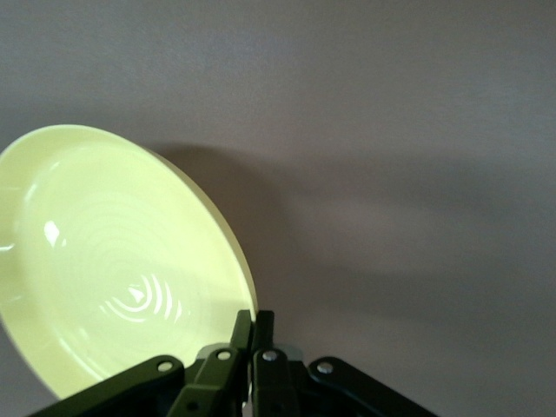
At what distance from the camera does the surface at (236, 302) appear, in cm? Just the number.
17.4
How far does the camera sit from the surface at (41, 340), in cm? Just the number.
21.1
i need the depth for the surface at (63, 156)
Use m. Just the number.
0.180
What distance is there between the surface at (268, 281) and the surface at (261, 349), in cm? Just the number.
11.0
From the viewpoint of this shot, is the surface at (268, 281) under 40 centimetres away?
Yes.
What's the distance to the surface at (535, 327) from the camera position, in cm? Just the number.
22.4
